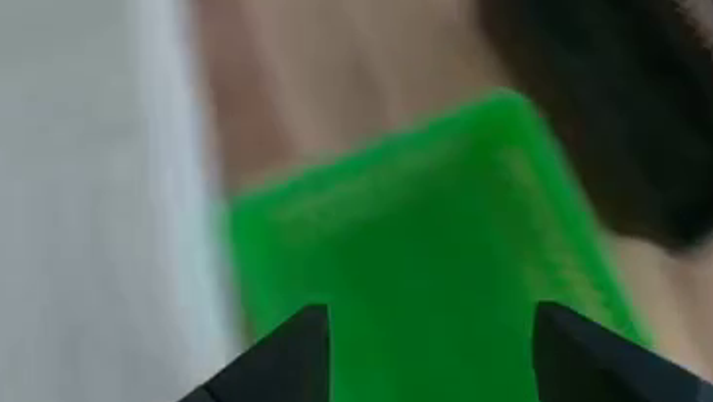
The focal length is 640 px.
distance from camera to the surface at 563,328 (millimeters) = 92
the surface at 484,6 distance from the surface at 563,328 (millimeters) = 214
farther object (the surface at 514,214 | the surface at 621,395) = surface at 514,214
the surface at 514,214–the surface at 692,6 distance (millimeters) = 134
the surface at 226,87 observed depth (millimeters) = 280
